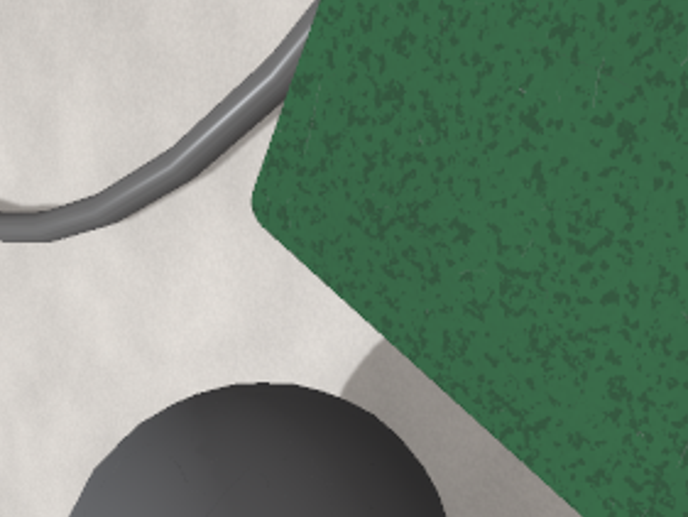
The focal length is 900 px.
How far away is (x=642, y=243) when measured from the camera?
8.1cm

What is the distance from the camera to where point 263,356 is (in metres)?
0.172

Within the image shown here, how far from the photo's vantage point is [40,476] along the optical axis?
0.232 m

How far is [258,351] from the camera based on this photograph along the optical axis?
17.3 centimetres

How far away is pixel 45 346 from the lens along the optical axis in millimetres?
222
